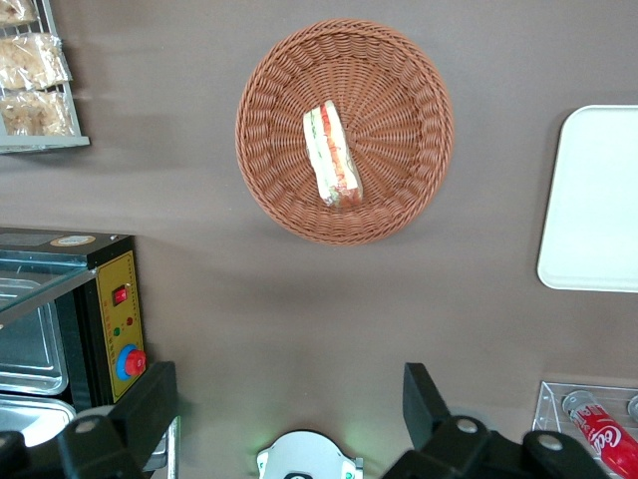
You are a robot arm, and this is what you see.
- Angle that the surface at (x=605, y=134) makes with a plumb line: 90 degrees
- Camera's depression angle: 73 degrees
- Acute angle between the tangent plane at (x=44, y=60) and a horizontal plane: 14 degrees
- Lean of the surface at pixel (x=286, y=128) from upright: 82 degrees
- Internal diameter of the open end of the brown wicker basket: 273mm
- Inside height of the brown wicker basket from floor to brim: 47mm
